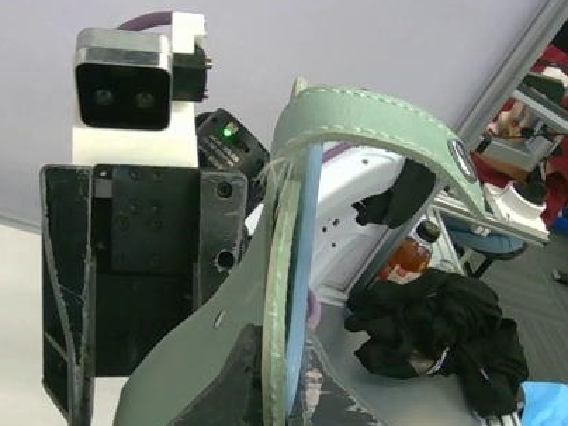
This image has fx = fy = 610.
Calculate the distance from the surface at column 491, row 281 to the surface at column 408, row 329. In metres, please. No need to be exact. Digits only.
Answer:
2.27
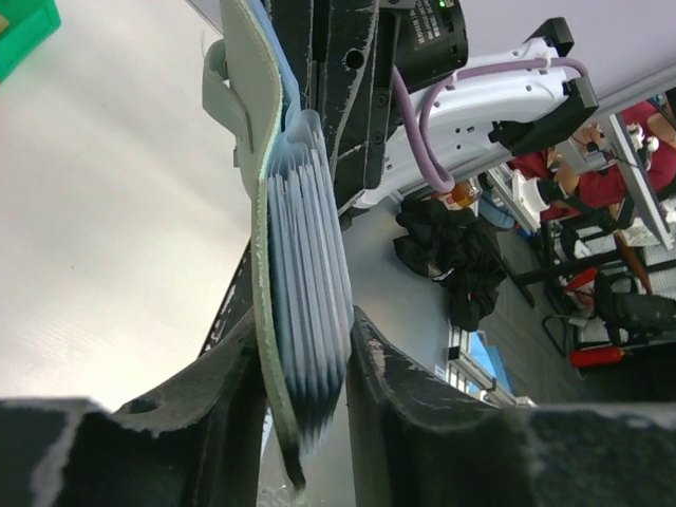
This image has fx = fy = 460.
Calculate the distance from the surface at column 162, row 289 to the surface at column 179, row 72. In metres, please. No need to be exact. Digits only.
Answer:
0.33
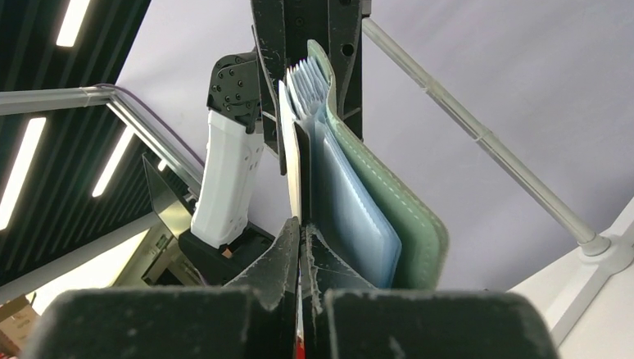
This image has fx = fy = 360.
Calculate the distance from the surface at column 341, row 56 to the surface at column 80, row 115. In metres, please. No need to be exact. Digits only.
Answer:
3.23
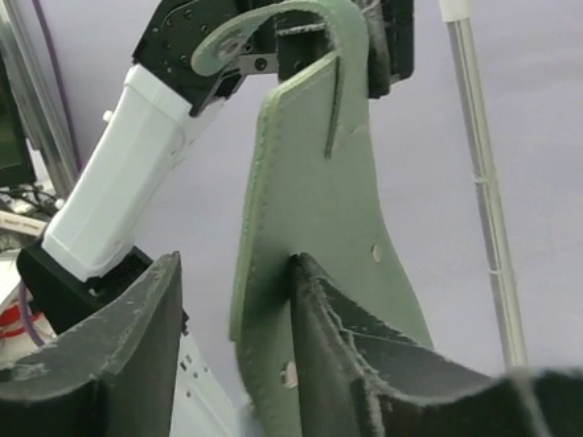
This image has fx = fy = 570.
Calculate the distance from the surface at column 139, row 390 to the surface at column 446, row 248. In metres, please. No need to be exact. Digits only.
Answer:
0.69
